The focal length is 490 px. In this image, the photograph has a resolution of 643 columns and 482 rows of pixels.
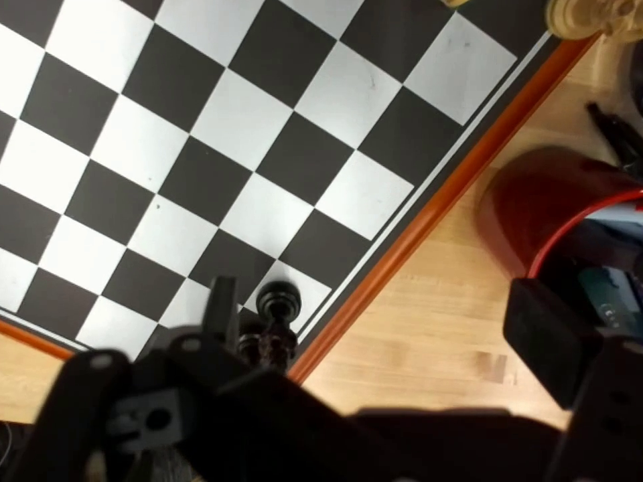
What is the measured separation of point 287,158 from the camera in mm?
262

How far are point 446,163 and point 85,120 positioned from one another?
191 mm

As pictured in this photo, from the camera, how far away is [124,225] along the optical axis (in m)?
0.274

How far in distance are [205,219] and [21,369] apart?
0.643 feet

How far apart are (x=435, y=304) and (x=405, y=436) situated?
25.1 centimetres

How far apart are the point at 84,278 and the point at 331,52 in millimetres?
193

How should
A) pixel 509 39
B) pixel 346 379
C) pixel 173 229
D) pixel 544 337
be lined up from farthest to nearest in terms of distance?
pixel 346 379 → pixel 173 229 → pixel 509 39 → pixel 544 337

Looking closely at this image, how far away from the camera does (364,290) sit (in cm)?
30.5

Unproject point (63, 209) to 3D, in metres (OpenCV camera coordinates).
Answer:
(-0.146, -0.018, 0.267)

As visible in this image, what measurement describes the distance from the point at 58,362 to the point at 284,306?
0.589ft

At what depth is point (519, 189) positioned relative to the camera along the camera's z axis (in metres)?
0.275

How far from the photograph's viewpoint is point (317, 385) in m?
0.358

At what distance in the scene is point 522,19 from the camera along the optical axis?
0.241 metres

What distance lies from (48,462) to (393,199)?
0.225 metres

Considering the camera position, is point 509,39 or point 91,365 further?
point 509,39

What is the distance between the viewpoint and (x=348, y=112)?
25.4 centimetres

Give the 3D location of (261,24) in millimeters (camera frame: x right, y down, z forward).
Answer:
(-29, -103, 233)

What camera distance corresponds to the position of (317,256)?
0.951 feet

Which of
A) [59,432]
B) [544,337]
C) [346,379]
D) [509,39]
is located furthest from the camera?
[346,379]

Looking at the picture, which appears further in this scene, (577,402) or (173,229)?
(173,229)

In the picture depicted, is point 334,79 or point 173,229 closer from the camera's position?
point 334,79

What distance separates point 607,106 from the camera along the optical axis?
0.929ft

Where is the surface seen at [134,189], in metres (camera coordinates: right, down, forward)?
(-0.103, -0.029, 0.265)
